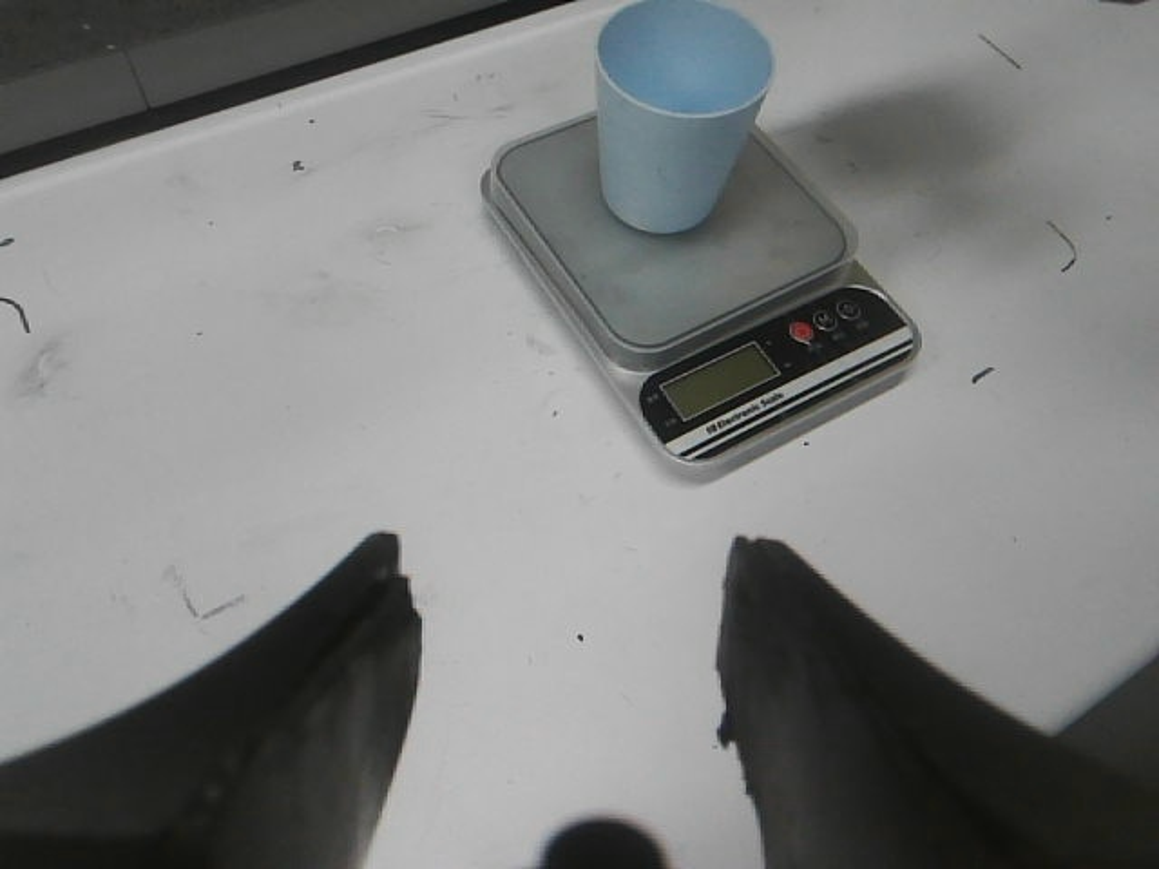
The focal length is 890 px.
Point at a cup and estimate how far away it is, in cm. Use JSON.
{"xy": [681, 64], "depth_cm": 40.9}
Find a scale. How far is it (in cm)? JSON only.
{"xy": [737, 330], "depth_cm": 41.8}
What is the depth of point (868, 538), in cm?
38.9
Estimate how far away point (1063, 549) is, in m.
0.391
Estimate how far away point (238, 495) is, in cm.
38.4
